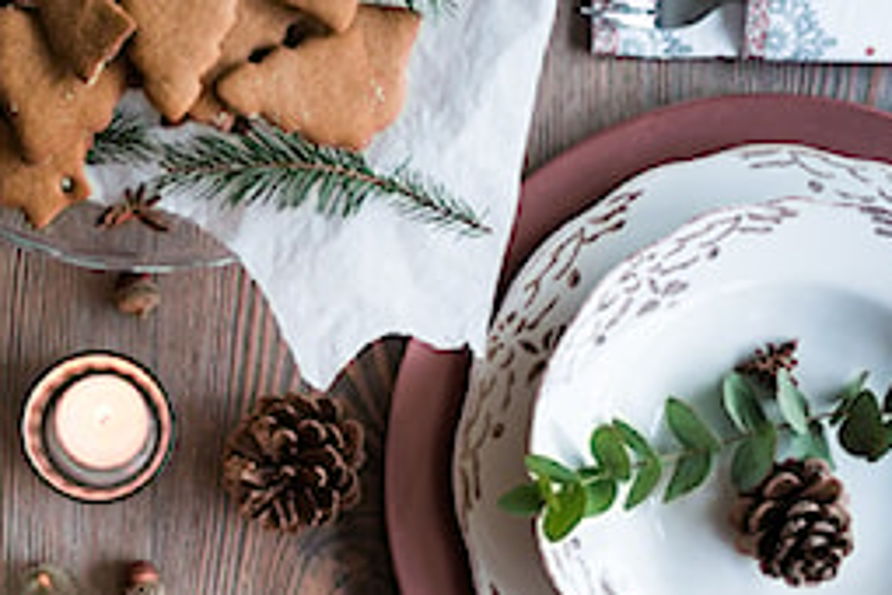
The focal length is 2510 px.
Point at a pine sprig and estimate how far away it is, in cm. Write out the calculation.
Location: (302, 176)
Edge pixels: (166, 155), (487, 225)
Apparent size = sqrt((487 - 166)**2 + (225 - 155)**2) = 329 px
Real size ~ 13.1 cm
Depth = focal length * real size / apparent size = 2510 * 13.1 / 329 = 99.9 cm
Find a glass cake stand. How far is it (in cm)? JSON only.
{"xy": [61, 232], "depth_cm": 106.2}
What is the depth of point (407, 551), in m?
1.153
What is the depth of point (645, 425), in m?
1.131
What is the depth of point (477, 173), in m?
1.014
